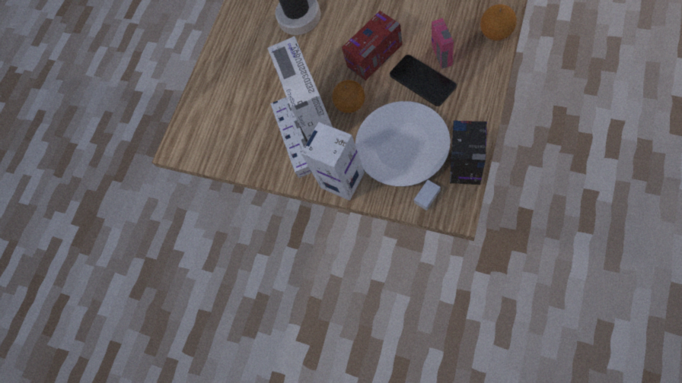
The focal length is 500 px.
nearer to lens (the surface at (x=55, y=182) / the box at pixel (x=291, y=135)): box at pixel (x=291, y=135)
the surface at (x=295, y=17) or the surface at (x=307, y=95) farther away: surface at (x=295, y=17)
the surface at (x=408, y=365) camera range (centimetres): 162.9
